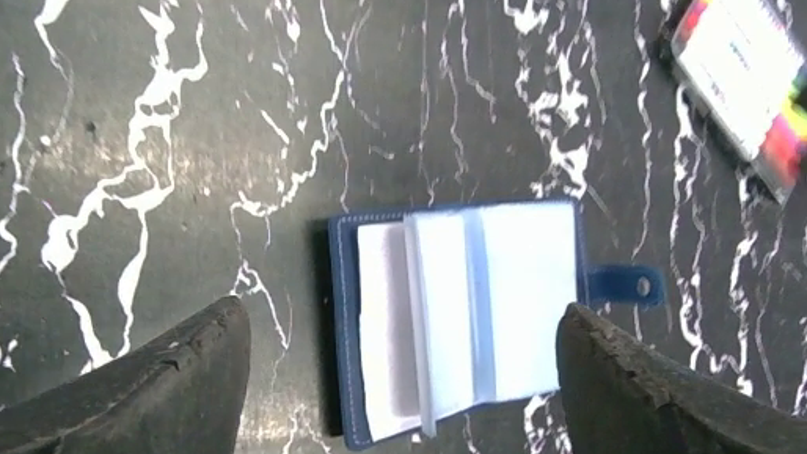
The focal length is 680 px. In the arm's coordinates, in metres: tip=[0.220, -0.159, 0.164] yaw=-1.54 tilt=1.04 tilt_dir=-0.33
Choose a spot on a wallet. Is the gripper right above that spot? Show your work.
Wallet: at (459, 277)
Spot straight below the gripper: (215, 297)
Error right in the image ≈ 0.109 m
Error up in the image ≈ 0.009 m
Image right, in the arm's axes = (cos(yaw), sin(yaw)) = (cos(-1.54), sin(-1.54)) = (0.031, -1.000)
Image up, in the arm's axes = (-sin(yaw), cos(yaw)) = (1.000, 0.031)
Move = error right × image right + error up × image up = 0.109 × (0.031, -1.000) + 0.009 × (1.000, 0.031) = (0.012, -0.109) m
Target = tip + move = (0.220, -0.159) + (0.012, -0.109) = (0.232, -0.268) m
Length of the move = √(0.012² + (-0.109)²) = 0.110 m
Lined up (within 0.02 m)? 0.110 ≥ 0.02, so no
